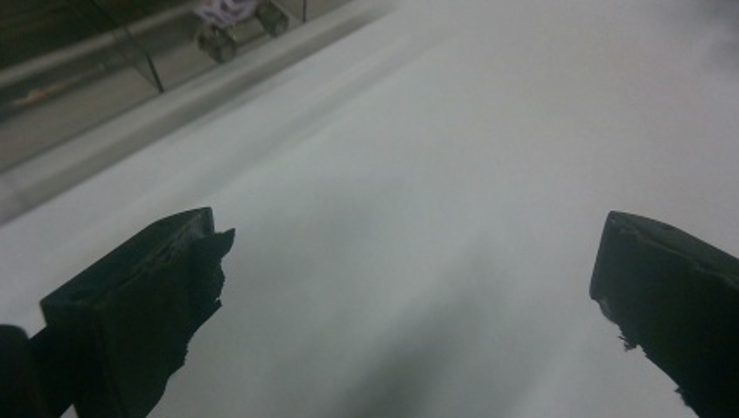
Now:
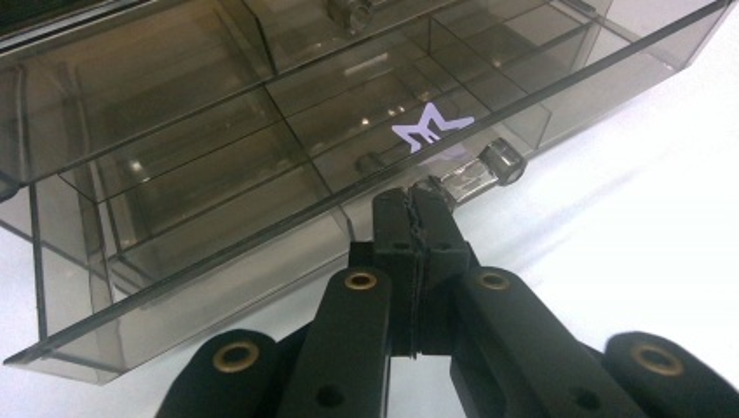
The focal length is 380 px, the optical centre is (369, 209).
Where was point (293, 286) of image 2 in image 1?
[89, 128]
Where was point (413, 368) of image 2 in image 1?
[203, 167]
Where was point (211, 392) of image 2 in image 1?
on the gripper
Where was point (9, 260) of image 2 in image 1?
out of view
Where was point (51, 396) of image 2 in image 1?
out of view
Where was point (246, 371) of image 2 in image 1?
on the gripper
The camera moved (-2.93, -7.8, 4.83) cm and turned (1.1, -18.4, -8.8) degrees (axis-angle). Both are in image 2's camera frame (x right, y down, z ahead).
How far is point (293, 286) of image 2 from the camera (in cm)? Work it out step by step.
Match in image 1: (89, 128)
Lens distortion: small
With the camera's turn undone = (89, 128) rotated by (-1.1, 18.4, 8.8) degrees = (258, 120)
Shift in y = 120 − 286 = -166 px
Pixels from centre = 120 − 209 = -89 px
Depth = (focal length × move down − pixels from centre × move ahead) ÷ shift = (380 × (-7.8) − (-89) × 4.83) ÷ (-166) = (-2964 − (-429.87)) ÷ (-166) = -2534.13 ÷ (-166) = 15.3 cm
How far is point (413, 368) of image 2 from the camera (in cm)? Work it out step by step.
Match in image 1: (203, 167)
Lens distortion: small
With the camera's turn undone = (203, 167) rotated by (-1.1, 18.4, 8.8) degrees = (341, 163)
Shift in y = 163 − 368 = -205 px
Pixels from centre = 163 − 209 = -46 px
Depth = (focal length × move down − pixels from centre × move ahead) ÷ shift = (380 × (-7.8) − (-46) × 4.83) ÷ (-205) = (-2964 − (-222.18)) ÷ (-205) = -2741.82 ÷ (-205) = 13.4 cm
